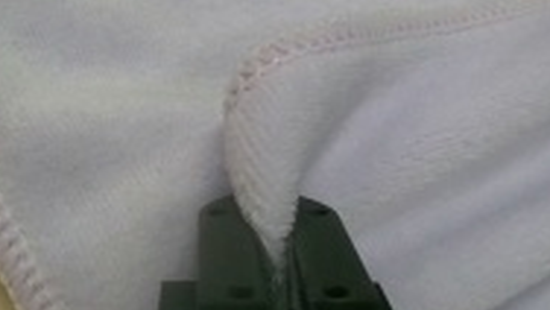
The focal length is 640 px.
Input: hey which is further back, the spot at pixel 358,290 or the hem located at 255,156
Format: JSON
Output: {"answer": "hem located at 255,156"}
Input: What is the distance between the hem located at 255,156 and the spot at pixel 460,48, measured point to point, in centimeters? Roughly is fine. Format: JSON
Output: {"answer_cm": 8}
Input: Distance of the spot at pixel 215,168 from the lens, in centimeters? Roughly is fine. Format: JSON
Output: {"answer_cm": 11}
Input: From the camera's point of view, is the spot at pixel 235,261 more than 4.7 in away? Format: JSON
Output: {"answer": false}
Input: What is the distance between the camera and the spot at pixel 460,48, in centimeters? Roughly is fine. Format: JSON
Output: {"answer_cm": 16}
